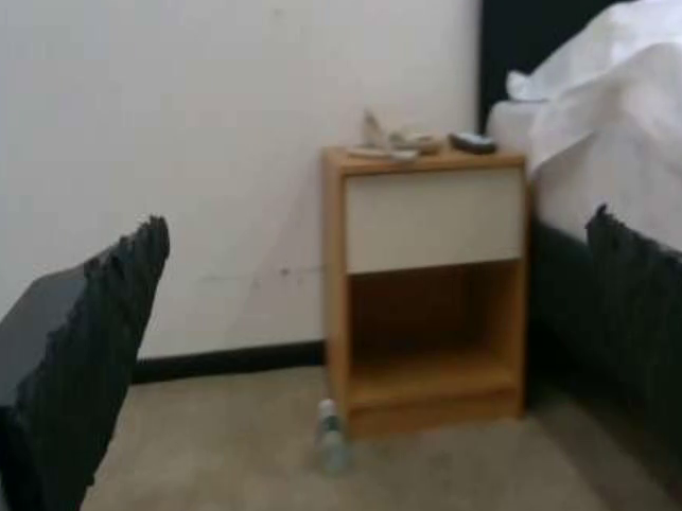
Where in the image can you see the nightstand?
[424, 280]

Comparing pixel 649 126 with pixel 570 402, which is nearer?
pixel 649 126

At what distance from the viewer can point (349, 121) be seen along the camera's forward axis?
1.322m

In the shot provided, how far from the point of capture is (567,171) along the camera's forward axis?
38.51 inches

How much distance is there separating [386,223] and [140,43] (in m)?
0.669

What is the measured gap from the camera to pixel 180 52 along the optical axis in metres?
1.220

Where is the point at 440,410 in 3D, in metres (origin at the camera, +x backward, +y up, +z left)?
(-1.156, -0.260, -0.223)

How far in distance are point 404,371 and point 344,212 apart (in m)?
0.356

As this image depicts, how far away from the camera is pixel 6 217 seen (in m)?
1.217

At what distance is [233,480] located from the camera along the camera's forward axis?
1027mm

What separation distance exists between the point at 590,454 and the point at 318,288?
2.298 ft

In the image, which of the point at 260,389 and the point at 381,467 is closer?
the point at 381,467

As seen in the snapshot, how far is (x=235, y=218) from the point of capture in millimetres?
1315

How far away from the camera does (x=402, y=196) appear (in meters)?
1.040

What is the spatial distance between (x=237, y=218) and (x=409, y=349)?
0.502 meters

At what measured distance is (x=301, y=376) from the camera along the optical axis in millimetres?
1367

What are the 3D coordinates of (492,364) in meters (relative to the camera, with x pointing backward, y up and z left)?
(-1.226, -0.193, -0.360)
